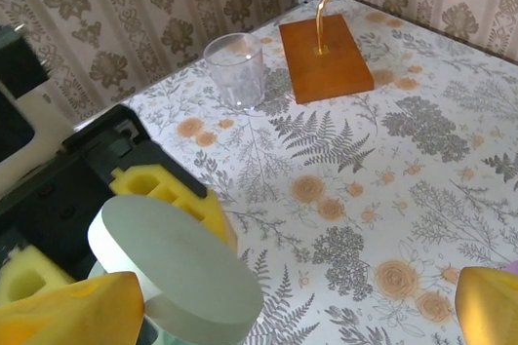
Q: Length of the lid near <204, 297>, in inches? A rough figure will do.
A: Roughly 2 inches
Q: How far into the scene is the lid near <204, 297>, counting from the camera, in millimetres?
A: Roughly 103 millimetres
